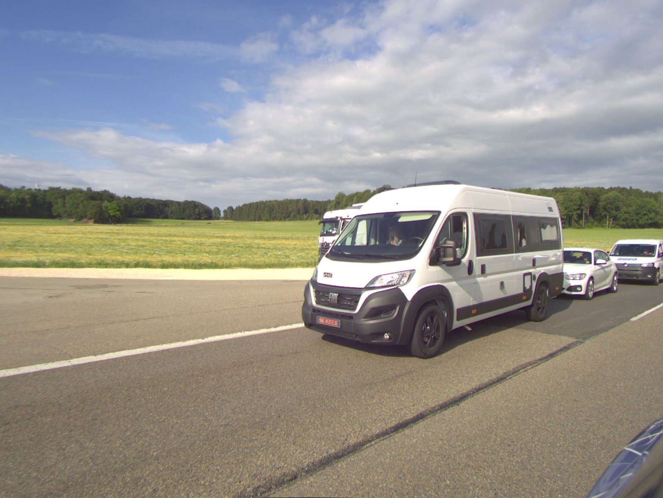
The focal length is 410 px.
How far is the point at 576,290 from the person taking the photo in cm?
1171

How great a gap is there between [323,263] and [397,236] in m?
1.70

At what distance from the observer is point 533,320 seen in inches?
328

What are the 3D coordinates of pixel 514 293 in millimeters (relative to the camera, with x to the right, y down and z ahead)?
(3218, 752, 7482)

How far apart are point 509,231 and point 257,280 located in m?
11.0

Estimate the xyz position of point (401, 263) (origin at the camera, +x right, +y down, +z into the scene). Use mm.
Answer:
(926, 187, 5536)

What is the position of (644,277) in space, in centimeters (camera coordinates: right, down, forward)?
(1183, 101, 1637)

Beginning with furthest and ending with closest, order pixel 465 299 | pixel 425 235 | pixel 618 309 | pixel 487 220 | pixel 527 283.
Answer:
pixel 618 309 > pixel 527 283 > pixel 487 220 > pixel 465 299 > pixel 425 235

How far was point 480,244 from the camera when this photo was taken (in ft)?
21.3

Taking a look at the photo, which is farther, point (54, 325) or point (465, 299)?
point (54, 325)

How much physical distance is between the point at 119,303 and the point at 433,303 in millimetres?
8000

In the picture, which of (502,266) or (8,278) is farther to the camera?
(8,278)

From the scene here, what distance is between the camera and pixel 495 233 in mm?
7402

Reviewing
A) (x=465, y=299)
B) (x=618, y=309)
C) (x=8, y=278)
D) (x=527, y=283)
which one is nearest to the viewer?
(x=465, y=299)

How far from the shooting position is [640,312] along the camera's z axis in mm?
9498

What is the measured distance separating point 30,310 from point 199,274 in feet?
36.0

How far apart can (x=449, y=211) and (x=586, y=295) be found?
810 cm

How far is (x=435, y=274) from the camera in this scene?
568 centimetres

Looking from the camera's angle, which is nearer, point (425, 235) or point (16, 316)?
point (425, 235)

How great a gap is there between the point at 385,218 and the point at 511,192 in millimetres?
2291

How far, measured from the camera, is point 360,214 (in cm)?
715

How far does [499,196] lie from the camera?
23.8ft

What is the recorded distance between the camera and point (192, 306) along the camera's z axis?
9.58m
